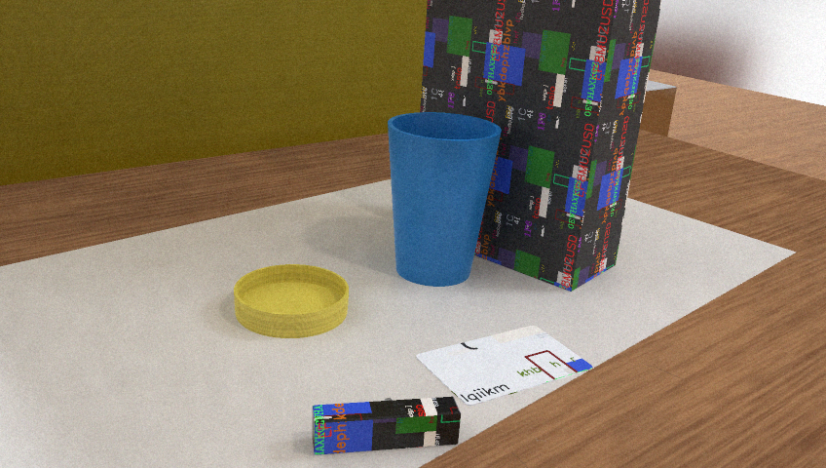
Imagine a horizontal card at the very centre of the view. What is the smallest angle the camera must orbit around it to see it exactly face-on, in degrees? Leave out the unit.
68
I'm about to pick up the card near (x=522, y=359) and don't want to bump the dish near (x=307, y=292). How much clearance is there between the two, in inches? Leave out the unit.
2
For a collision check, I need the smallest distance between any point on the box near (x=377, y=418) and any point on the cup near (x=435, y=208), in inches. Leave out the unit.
6
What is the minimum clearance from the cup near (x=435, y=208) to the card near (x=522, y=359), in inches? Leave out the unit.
3
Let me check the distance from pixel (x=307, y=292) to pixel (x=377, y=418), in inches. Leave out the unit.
6
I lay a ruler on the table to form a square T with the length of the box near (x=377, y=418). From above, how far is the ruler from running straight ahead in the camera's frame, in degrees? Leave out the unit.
11
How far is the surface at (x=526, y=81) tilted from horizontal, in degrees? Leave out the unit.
90
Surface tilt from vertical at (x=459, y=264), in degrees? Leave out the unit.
6
